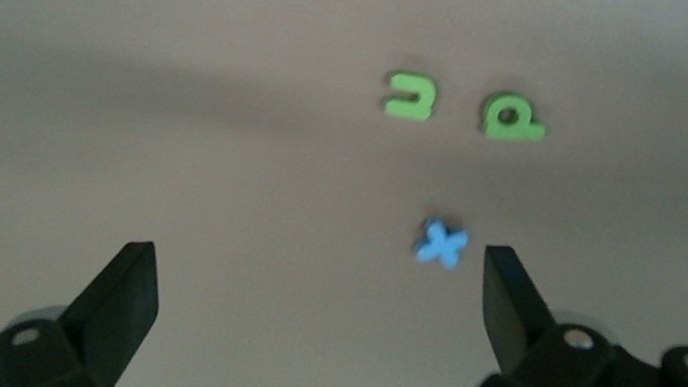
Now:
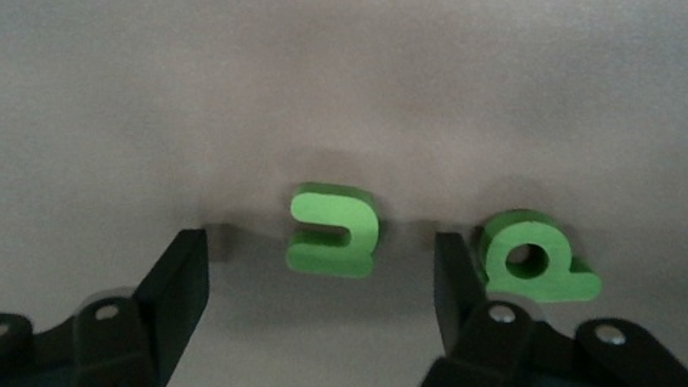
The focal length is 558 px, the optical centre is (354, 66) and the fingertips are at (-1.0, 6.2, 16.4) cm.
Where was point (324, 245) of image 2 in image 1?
[406, 102]
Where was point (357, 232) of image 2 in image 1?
[424, 95]
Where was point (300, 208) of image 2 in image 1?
[395, 82]
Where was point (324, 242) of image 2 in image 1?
[406, 100]
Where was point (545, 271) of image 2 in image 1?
[516, 123]
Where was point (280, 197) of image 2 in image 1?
[384, 75]
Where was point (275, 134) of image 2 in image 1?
[385, 43]
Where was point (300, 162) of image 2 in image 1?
[396, 59]
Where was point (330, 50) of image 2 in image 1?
[415, 2]
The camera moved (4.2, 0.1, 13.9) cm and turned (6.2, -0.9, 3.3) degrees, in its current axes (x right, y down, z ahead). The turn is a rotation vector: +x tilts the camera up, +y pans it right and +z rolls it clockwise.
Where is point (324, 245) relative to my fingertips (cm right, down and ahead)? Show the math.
In image 1: (406, 102)
Lens distortion: small
Corrected for the turn = (406, 102) rotated by (-6.2, 0.9, -3.3) degrees = (419, 160)
Shift in x = 419 - 324 = 95 px
Pixels from centre = 419 - 354 = 65 px
Depth = (focal length * move right - pixels from centre * move ahead) / shift = (558 * 4.2 - 65 * 13.9) / 95 = (2343.6 - 903.5) / 95 = 1440.1 / 95 = 15.2 cm
Right of the camera = (x - centre x) * depth / focal length = (324 - 354) * 15.2 / 558 = -0.8 cm
Down from the camera = (y - centre y) * depth / focal length = (245 - 66) * 15.2 / 558 = 4.9 cm
From the fingertips = (right, down, depth) - fingertips = (-0.8, 4.9, 15.2) - (-1.0, 6.2, 16.4) = (0.2, -1.3, -1.2) cm
Would the fingertips close on that exact spot? maybe
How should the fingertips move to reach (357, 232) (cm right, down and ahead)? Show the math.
In image 1: (424, 95)
Lens distortion: small
Corrected for the turn = (424, 95) rotated by (-6.2, 0.9, -3.3) degrees = (437, 152)
Shift in x = 437 - 357 = 80 px
Pixels from centre = 437 - 354 = 83 px
Depth = (focal length * move right - pixels from centre * move ahead) / shift = (558 * 4.2 - 83 * 13.9) / 80 = (2343.6 - 1153.7) / 80 = 1189.9 / 80 = 14.9 cm
Right of the camera = (x - centre x) * depth / focal length = (357 - 354) * 14.9 / 558 = 0.1 cm
Down from the camera = (y - centre y) * depth / focal length = (232 - 66) * 14.9 / 558 = 4.4 cm
From the fingertips = (right, down, depth) - fingertips = (0.1, 4.4, 14.9) - (-1.0, 6.2, 16.4) = (1.1, -1.8, -1.5) cm
Would the fingertips close on that exact spot? no
